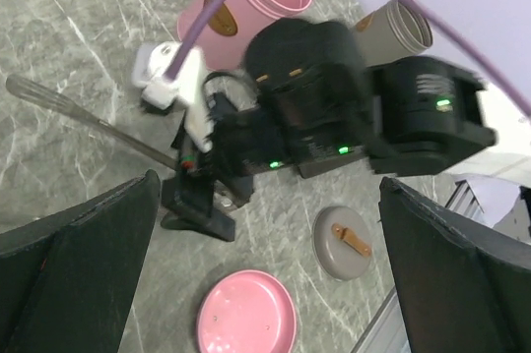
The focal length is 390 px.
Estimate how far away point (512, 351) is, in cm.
6.6
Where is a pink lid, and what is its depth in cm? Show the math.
Location: (246, 322)
Endpoints: (198, 321), (296, 321)
Span in the image = 296 - 198 = 98 px
True span ~ 11.1 cm
Depth = focal length * true span / span in the image = 390 * 11.1 / 98 = 44.2 cm
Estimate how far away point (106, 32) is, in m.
0.448
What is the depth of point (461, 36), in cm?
82.5
